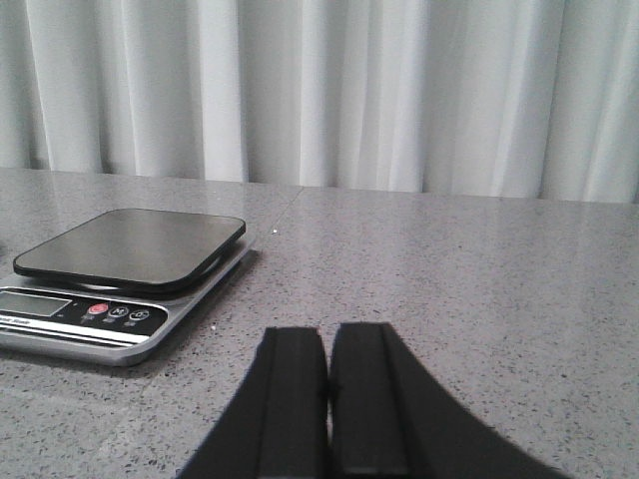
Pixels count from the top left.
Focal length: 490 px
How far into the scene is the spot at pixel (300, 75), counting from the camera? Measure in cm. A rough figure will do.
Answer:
About 69 centimetres.
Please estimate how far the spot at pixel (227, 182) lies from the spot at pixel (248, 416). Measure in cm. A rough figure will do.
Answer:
About 68 centimetres.
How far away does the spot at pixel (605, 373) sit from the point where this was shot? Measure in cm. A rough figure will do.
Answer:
Close to 30 centimetres.
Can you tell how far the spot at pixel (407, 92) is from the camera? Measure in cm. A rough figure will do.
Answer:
Estimated at 66 centimetres.
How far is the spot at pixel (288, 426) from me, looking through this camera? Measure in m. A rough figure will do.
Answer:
The depth is 0.07 metres.
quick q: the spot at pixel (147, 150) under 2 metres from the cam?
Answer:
Yes.
